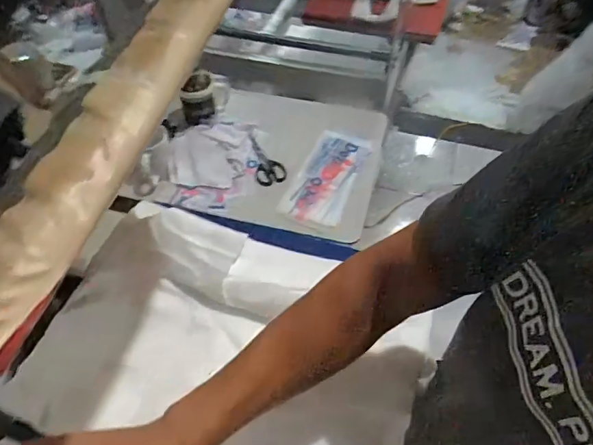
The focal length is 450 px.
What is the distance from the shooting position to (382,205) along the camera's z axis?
1787mm

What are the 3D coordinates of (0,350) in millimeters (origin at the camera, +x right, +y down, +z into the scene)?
(-114, 49, 172)

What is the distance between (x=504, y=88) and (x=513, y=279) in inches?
88.28

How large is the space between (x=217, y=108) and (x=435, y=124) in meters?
1.411

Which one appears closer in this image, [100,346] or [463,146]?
[100,346]

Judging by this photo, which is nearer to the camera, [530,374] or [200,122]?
[530,374]

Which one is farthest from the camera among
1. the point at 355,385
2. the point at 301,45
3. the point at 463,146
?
the point at 463,146

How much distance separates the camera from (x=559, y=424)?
0.261 meters

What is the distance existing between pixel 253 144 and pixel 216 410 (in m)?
0.698

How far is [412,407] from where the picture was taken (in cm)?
50.5

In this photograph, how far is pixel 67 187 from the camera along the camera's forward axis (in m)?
0.209

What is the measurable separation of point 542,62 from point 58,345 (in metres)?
2.744

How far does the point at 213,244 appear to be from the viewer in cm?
60.3

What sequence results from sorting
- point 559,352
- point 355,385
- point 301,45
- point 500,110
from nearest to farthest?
1. point 559,352
2. point 355,385
3. point 301,45
4. point 500,110

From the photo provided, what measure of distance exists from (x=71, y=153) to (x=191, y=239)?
38.4cm

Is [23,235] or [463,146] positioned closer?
[23,235]

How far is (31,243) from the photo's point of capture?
0.191 metres

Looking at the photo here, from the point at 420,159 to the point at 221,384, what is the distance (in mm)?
1547

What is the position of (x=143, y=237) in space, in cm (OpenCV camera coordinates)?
(-20.7, 2.0, 60.5)

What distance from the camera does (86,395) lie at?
1.671 feet

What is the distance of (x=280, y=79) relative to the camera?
1313 mm

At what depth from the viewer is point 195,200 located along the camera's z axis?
0.895 meters

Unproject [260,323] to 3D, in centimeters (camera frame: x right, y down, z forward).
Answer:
(-4.7, 13.2, 58.2)
